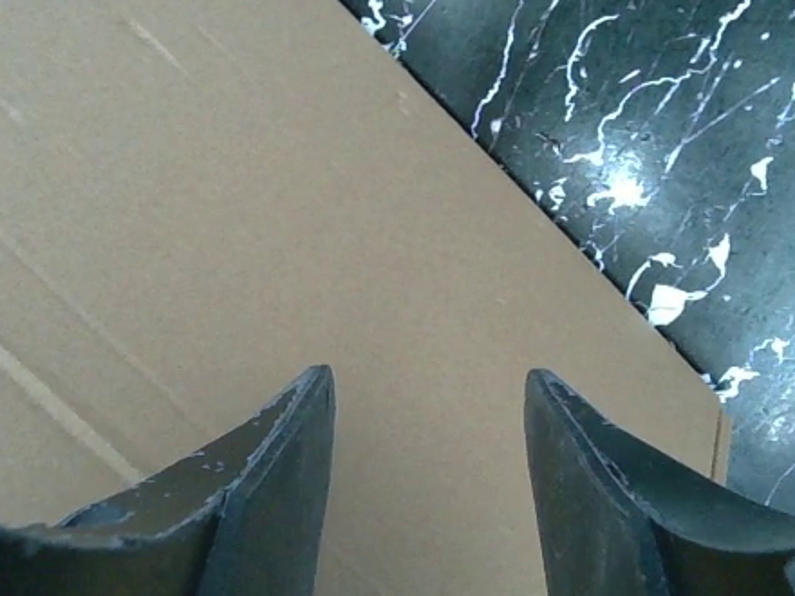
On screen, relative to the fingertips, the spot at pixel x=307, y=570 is lower.
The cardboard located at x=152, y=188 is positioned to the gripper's left.
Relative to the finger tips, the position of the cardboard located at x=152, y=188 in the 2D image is higher.
